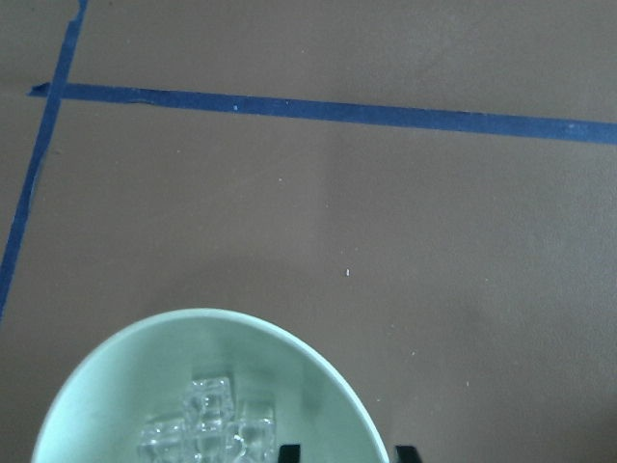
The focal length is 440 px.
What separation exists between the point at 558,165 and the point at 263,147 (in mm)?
143

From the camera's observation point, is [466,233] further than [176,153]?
No

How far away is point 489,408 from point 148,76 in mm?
245

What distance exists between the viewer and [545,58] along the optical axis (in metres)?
0.21

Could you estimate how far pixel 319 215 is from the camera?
0.22m

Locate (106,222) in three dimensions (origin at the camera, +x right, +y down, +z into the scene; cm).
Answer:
(-11.1, -0.4, 24.3)

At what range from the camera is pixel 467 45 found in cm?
22.3

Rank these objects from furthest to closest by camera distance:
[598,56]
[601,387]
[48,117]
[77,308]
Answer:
[48,117], [77,308], [598,56], [601,387]

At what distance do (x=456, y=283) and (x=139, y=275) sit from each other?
0.16 metres

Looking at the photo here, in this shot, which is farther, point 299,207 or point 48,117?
point 48,117

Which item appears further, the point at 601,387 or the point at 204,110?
the point at 204,110

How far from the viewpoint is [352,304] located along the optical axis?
212 mm

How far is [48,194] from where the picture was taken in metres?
0.25

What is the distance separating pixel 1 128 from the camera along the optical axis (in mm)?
268

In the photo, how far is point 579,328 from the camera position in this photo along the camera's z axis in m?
0.19

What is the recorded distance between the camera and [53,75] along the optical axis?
0.27 m

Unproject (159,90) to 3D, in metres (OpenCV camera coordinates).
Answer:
(-0.084, -0.079, 0.251)

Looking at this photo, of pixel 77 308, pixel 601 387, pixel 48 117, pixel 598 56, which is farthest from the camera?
pixel 48 117

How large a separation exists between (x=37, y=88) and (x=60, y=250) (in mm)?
103

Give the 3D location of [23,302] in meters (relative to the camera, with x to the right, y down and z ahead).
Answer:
(-0.158, 0.040, 0.245)

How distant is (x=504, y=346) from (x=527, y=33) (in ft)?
0.50

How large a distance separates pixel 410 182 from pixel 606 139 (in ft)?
0.30

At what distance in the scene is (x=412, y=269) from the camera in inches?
8.26
